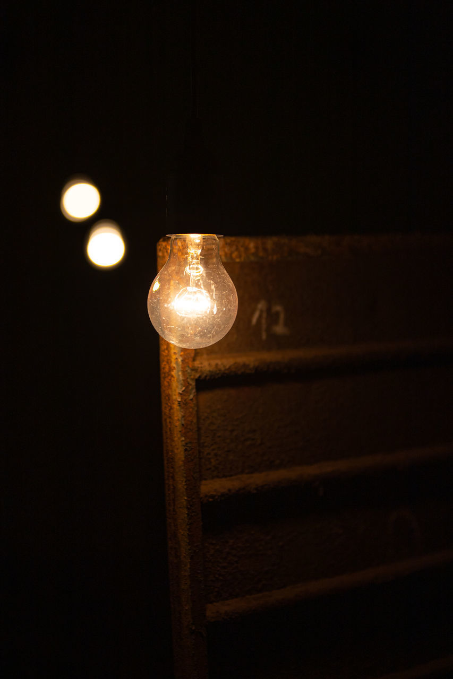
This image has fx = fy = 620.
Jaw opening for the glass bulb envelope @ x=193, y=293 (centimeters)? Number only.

5.8

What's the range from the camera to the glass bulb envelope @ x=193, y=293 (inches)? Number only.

16.2

